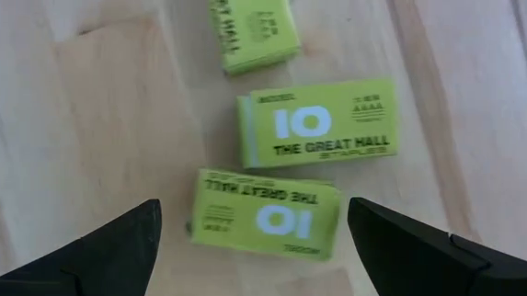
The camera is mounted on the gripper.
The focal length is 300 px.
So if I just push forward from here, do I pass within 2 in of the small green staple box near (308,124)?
Yes.
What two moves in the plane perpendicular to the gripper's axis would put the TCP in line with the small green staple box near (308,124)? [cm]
1.5 right, 3.2 up
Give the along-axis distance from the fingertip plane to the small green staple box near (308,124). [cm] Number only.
0.8
